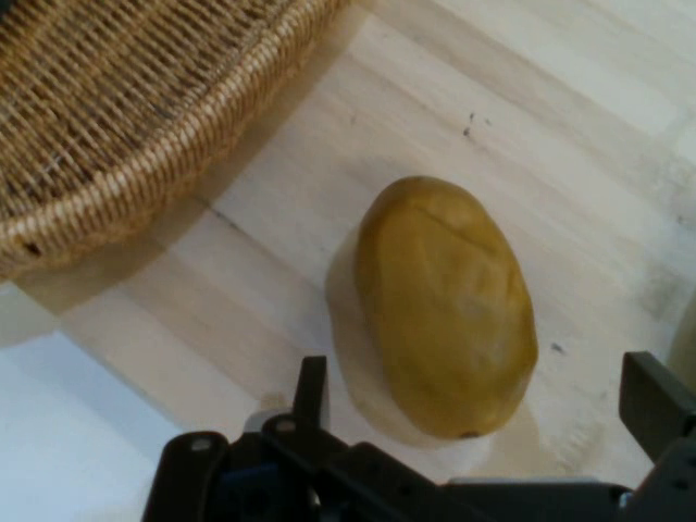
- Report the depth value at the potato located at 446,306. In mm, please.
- Looks like 201 mm.
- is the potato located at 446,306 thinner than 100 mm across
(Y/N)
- Y
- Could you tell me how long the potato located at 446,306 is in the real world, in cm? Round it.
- 9 cm end to end.
